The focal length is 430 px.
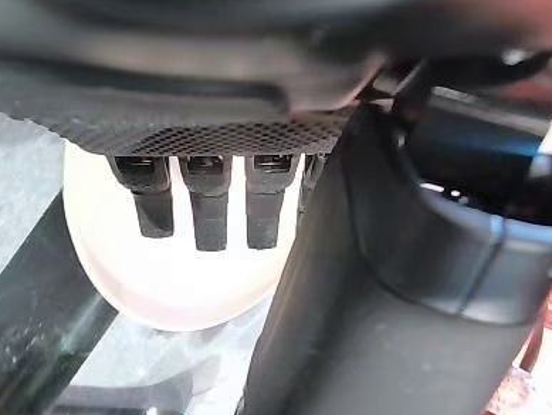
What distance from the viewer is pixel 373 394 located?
0.059 meters

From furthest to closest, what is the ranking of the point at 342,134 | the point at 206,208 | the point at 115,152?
the point at 206,208 > the point at 115,152 > the point at 342,134

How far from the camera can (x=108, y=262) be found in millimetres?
216

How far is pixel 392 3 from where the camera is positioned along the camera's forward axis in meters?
0.046

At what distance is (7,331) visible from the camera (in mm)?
218

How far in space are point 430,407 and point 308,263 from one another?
0.027 metres

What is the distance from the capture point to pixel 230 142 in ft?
0.303

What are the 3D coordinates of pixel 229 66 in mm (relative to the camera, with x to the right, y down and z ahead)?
(-6, -16, 52)

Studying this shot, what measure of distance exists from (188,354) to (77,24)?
0.328m

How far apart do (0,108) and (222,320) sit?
0.237 meters

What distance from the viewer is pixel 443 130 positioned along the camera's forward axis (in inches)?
2.24

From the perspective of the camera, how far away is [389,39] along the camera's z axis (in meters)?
0.050

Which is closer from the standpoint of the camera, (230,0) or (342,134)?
(230,0)

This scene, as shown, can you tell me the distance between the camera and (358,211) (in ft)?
0.187

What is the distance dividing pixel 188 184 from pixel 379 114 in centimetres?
9.6

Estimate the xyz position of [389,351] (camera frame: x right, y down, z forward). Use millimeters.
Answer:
(15, 19, 55)

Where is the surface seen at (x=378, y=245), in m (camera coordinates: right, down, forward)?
(0.012, 0.005, 0.054)

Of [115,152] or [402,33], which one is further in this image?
[115,152]

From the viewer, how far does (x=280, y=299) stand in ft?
0.234

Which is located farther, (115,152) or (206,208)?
(206,208)

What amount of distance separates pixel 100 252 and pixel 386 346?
0.187 m

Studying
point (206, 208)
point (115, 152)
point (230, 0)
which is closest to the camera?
point (230, 0)
